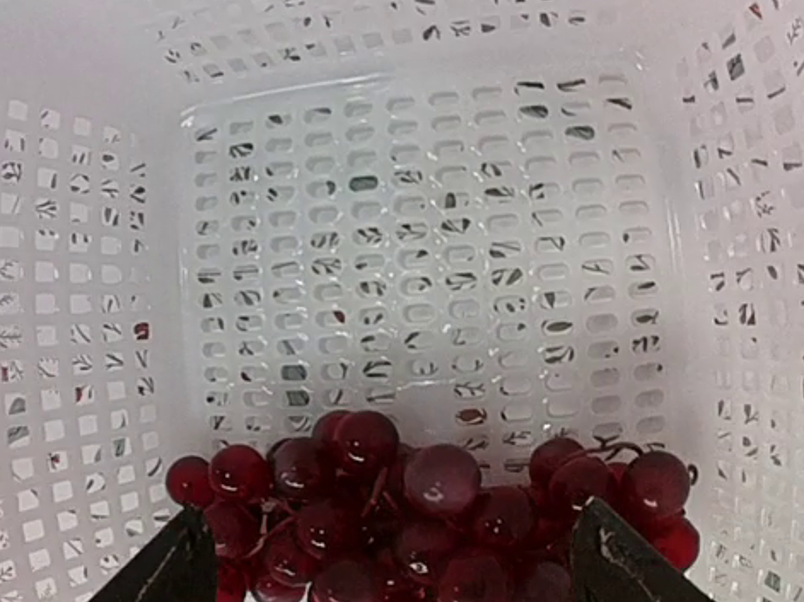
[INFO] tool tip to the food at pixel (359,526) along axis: 5 centimetres.
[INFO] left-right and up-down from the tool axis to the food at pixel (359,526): 1 centimetre to the left; 6 centimetres down.
